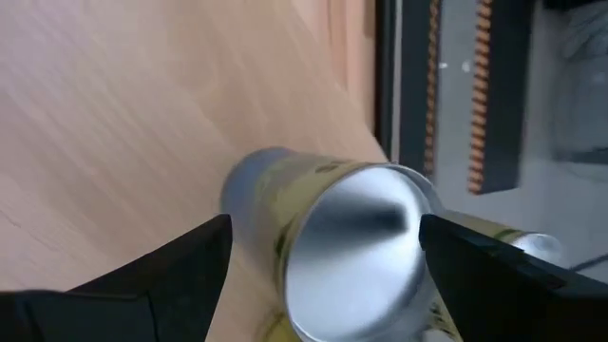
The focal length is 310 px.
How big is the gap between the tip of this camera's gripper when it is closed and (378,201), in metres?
0.02

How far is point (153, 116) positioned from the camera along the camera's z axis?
15.5 centimetres

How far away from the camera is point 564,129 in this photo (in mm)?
2081

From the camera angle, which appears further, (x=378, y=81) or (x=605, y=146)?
(x=605, y=146)

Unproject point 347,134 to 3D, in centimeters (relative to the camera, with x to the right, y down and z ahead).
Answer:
(3.0, -2.5, 20.7)

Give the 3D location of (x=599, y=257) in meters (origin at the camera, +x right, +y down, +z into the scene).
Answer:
(2.462, 0.708, 2.533)

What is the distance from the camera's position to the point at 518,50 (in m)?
1.78

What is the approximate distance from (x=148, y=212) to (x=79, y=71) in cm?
7.3

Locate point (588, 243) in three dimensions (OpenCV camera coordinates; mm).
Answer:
(2272, 567, 2426)

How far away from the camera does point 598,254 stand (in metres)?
2.51

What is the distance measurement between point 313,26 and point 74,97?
0.27 meters

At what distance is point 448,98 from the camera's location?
5.201 feet

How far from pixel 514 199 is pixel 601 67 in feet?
3.93

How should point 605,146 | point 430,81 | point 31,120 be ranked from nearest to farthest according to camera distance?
point 31,120 → point 430,81 → point 605,146

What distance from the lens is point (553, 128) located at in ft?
6.65

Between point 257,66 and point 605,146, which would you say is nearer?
point 257,66

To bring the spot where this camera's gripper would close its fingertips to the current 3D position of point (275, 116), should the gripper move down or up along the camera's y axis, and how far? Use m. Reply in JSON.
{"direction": "up", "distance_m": 0.052}

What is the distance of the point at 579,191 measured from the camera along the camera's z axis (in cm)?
226.8

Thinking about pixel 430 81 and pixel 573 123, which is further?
pixel 573 123

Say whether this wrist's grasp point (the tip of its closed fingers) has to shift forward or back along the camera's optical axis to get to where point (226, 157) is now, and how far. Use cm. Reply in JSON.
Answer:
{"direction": "forward", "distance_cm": 6.5}

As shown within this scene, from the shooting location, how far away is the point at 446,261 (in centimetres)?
9.1

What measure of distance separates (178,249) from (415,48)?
5.288ft

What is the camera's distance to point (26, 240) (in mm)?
140

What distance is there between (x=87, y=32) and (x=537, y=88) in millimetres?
2396

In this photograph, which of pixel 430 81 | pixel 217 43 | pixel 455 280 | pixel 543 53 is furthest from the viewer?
pixel 543 53

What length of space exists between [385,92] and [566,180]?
100.01 inches

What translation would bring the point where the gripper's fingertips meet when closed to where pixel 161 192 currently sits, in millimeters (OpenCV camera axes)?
(-85, -8, 52)
